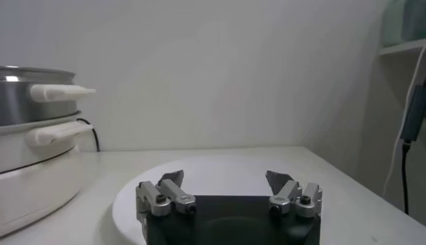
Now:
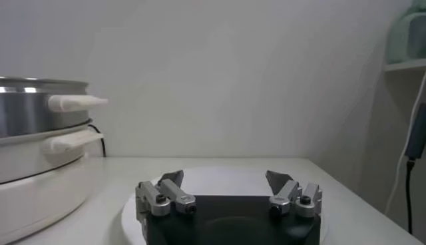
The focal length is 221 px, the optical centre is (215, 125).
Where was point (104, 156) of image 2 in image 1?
[98, 150]
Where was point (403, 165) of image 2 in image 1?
[399, 148]
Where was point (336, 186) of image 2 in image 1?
[332, 171]
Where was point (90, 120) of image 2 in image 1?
[79, 111]
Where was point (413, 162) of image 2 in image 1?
[408, 144]
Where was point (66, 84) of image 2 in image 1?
[50, 74]
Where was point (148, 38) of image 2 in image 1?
[137, 28]
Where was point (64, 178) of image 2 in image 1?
[52, 171]
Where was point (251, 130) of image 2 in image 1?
[246, 119]
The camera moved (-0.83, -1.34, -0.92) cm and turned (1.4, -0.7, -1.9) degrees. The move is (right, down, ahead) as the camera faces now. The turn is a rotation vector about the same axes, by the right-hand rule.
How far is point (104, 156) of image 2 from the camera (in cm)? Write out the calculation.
In image 1: (98, 150)
Lens distortion: small
With the camera's turn undone = (98, 150) rotated by (-1.4, 0.7, 1.9) degrees = (100, 151)
Parallax in y = 151 - 156 = -5 px, too small to triangulate
Depth ~ 68.7 cm
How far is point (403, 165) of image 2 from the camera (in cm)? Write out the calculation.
In image 1: (399, 148)
Lens distortion: small
With the camera's turn undone = (399, 148) rotated by (-1.4, 0.7, 1.9) degrees = (403, 160)
Parallax in y = 160 - 165 = -5 px, too small to triangulate
Depth ~ 65.8 cm
